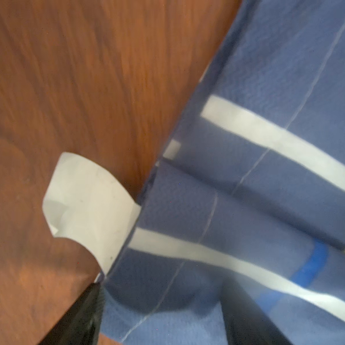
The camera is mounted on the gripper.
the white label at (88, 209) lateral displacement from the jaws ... left 1.4 in
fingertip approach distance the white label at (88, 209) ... 0.4 in
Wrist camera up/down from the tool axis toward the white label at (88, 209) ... up
